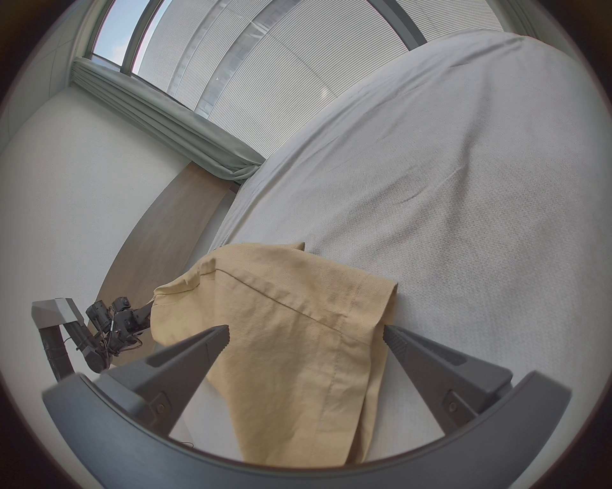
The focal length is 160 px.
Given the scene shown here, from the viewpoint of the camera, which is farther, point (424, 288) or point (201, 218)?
point (201, 218)

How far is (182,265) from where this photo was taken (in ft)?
2.75

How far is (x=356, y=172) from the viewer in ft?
0.74

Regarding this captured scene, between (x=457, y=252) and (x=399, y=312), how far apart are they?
0.199ft

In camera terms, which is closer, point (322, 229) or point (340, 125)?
point (322, 229)

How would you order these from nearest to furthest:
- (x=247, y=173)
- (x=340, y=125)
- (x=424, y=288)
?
(x=424, y=288)
(x=340, y=125)
(x=247, y=173)

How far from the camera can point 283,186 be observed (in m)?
0.45

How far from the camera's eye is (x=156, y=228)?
2.576 feet

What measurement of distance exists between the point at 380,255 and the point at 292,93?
3.972ft

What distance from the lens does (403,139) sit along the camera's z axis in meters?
0.18

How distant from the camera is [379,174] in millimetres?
188

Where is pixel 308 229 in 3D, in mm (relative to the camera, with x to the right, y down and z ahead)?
(4, -24, 247)

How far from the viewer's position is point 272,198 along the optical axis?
0.46 metres

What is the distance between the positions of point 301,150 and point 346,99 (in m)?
0.36

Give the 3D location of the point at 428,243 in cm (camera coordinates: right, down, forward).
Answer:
(9.6, -0.1, 11.1)

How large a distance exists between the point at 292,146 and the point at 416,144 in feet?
2.19

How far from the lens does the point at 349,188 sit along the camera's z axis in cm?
22.1

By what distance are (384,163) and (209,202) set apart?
1.22m

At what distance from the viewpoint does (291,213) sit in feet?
1.05

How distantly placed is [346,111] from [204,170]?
1183 mm

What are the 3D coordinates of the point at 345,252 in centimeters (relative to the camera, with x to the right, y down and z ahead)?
(4.3, 0.8, 17.4)

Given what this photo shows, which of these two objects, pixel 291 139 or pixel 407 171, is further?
pixel 291 139

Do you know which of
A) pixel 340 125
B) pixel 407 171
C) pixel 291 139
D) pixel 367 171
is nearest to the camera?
pixel 407 171
